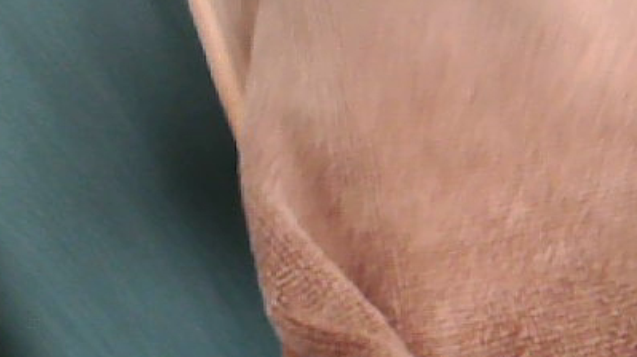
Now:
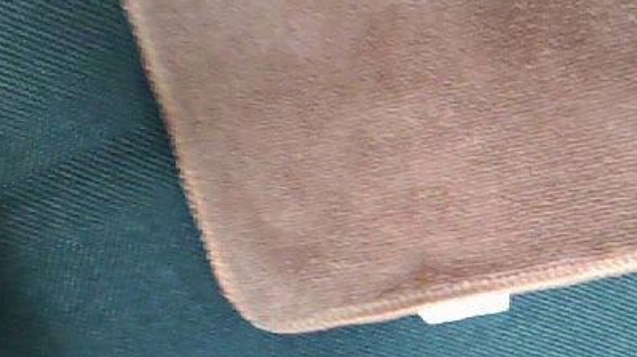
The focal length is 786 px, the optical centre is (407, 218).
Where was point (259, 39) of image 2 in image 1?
out of view
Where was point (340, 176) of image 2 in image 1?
out of view
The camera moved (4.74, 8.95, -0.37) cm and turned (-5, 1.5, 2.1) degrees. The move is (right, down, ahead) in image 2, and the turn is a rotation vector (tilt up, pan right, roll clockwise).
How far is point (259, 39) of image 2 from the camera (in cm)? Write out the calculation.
Same point in image 1: out of view, so can't triangulate
Depth ≈ 22.3 cm
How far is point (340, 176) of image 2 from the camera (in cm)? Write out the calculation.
Same point in image 1: out of view, so can't triangulate
Depth ≈ 23.9 cm
